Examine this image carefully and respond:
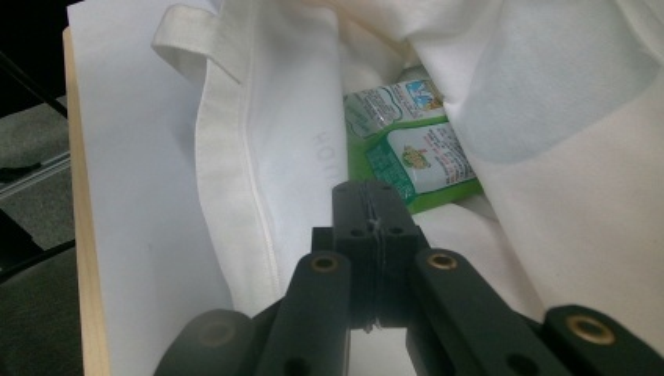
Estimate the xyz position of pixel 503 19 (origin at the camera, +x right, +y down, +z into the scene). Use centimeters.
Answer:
(9.5, -9.3, 18.6)

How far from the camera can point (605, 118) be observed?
140mm

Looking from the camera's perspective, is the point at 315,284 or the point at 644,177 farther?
the point at 644,177

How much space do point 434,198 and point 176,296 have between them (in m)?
0.170

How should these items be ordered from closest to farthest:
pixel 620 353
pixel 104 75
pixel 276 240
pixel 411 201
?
pixel 620 353 → pixel 276 240 → pixel 411 201 → pixel 104 75

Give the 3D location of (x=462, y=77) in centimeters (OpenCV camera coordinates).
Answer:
(8.7, -7.3, 22.5)

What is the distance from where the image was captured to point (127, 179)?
0.275 m

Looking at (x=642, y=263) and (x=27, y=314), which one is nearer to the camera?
(x=642, y=263)

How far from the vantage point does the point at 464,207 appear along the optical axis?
20.9cm

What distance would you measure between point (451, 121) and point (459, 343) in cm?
19.5

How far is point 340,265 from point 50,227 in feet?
4.614

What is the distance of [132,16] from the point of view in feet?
1.445

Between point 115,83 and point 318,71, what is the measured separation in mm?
265

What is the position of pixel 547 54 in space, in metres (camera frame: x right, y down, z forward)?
(0.103, -0.064, 0.162)

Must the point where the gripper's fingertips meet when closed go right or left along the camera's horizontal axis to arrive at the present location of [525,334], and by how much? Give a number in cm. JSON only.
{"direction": "right", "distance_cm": 1.8}

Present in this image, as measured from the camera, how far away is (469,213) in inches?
7.89

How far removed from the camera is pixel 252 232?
0.172m

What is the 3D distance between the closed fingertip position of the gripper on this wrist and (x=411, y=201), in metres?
0.094

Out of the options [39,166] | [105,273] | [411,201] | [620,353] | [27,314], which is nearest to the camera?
[620,353]

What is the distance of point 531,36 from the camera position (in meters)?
0.169

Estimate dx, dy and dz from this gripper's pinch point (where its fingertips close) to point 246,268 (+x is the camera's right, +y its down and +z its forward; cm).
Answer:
(-4.9, 3.2, 4.9)

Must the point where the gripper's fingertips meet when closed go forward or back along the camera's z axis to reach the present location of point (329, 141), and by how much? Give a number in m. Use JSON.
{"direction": "forward", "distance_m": 0.072}

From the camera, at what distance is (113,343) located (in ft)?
0.663

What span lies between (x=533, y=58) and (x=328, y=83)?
0.359ft

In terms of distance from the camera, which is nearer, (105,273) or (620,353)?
(620,353)

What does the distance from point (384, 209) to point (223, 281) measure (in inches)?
6.28

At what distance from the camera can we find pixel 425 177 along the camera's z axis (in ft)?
0.651
